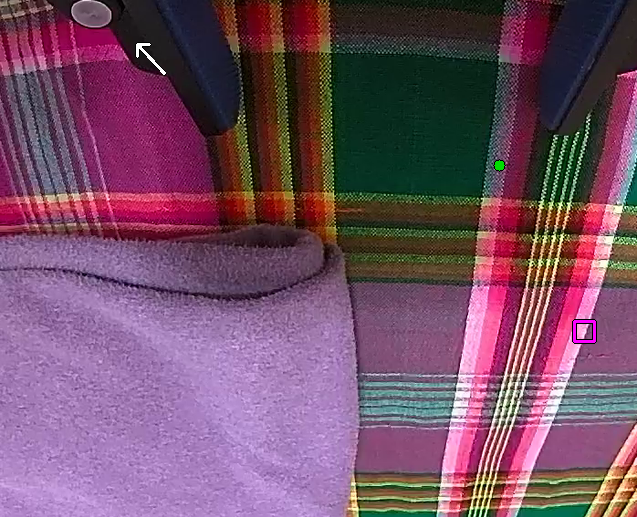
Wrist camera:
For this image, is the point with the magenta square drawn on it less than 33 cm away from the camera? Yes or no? yes
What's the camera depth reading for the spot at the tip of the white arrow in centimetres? It's roughly 8.8 cm from the lens.
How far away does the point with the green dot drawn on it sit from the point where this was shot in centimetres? Estimated at 13.2 cm.
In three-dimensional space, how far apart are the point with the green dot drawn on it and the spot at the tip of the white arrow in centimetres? Somewhere around 8.8 cm.
